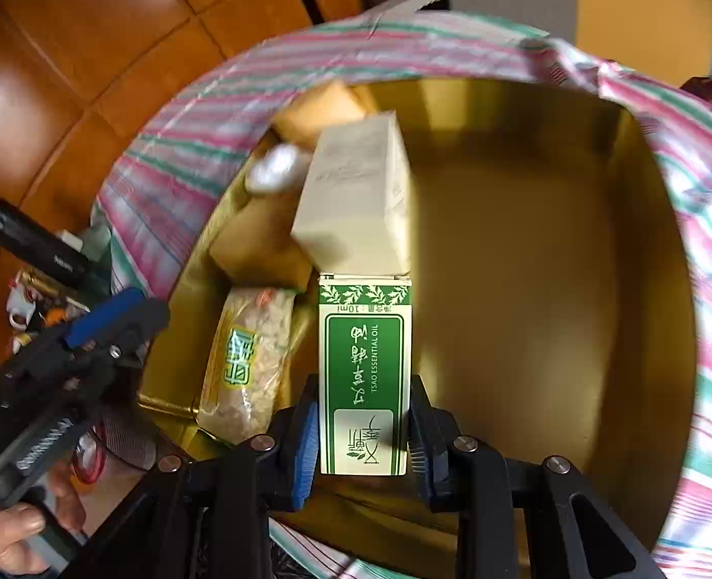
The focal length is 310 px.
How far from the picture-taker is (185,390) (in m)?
0.177

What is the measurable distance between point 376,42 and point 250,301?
0.413 meters

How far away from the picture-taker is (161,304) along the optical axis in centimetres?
13.8

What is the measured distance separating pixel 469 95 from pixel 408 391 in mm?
212

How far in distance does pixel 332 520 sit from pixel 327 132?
0.219 metres

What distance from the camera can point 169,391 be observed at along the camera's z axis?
16.4 centimetres

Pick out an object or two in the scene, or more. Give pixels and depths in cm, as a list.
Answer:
- green box (364, 378): 10.0 cm

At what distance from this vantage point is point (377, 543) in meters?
0.099

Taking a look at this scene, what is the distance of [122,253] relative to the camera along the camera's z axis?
1.047ft

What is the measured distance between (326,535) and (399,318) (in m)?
0.090

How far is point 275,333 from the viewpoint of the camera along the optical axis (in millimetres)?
170

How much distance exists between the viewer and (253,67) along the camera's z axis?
0.468 meters

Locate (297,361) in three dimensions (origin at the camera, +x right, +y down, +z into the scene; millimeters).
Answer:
(-35, 43, 181)

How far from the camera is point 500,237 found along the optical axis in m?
0.175

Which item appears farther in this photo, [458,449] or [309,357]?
[309,357]

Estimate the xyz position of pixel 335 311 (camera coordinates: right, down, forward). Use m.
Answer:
(-0.007, 0.007, 0.101)

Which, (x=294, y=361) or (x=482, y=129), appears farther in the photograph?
(x=482, y=129)

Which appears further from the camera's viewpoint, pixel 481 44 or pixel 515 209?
pixel 481 44
